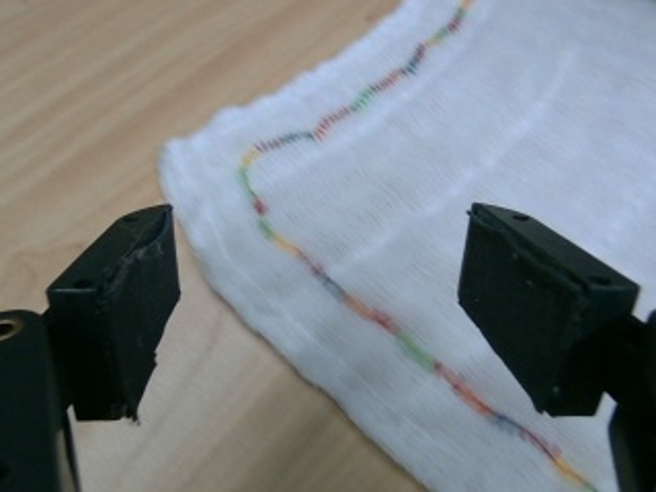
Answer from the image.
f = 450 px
Question: I wonder if the spot at (167,408) is further away from the camera than the cloth at pixel (513,154).
Answer: no

Question: whats closer to the camera the spot at (529,406) or the spot at (64,197)
Answer: the spot at (529,406)

Question: As seen in the photo, which lies farther from the camera: the spot at (136,384) or the spot at (113,158)?
Answer: the spot at (113,158)

Question: If you measured straight from the spot at (257,249) to the cloth at pixel (513,154) with a ruler, what would you get?
Answer: 11.0cm

Question: Report the point-to-point distance between the spot at (64,197) and the spot at (167,408).
Answer: 10.1cm

Question: Camera-to-spot at (462,210) range?
Answer: 17.3cm

Question: What distance separates the spot at (257,249) from the camera?
Answer: 16.5cm

Question: How far do you reckon the spot at (136,384) is from the spot at (462,210)?
Answer: 13.4cm

